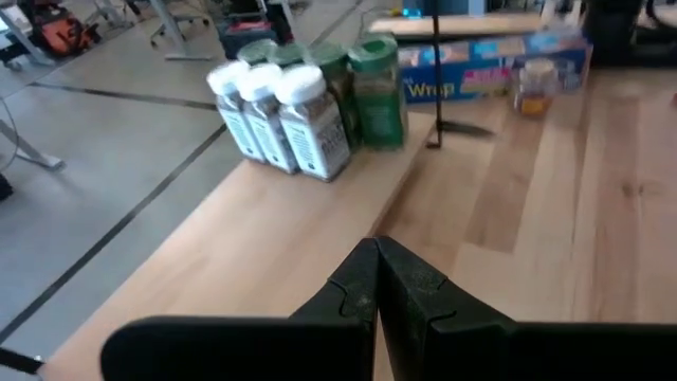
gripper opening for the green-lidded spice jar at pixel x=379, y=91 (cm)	4.4
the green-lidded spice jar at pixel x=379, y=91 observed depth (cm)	31.0
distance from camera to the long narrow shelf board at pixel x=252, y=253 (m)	0.312
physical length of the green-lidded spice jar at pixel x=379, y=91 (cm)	11.0
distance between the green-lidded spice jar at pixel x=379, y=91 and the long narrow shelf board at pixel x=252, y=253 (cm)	18.6
